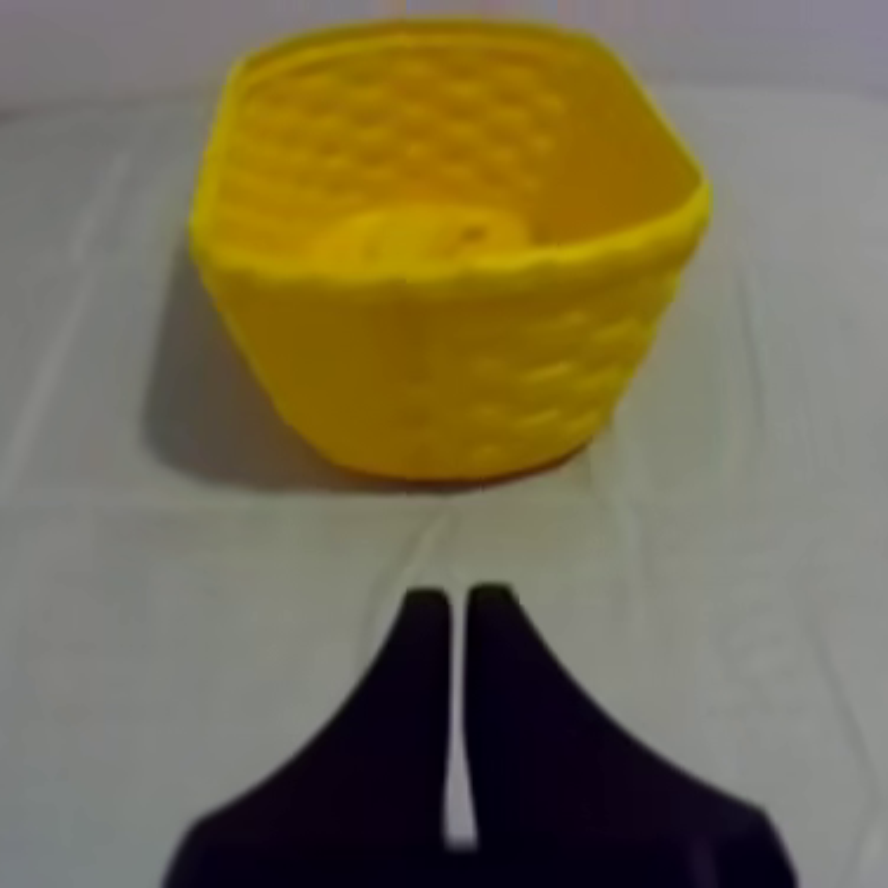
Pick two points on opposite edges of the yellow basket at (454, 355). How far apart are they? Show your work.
True size ≈ 17.6 cm
Opposite edges: (190, 250), (695, 250)
Apparent size = 695 - 190 = 505 px
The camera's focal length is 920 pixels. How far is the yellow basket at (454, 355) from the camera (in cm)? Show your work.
Depth = focal length · true size / apparent size = 920 · 17.6 / 505 = 32.1 cm
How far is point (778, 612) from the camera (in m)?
0.314
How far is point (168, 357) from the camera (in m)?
0.444
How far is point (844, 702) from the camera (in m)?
0.284
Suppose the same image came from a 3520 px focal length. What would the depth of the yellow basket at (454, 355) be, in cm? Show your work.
Depth = focal length · true size / apparent size = 3520 · 17.6 / 505 = 122.7 cm
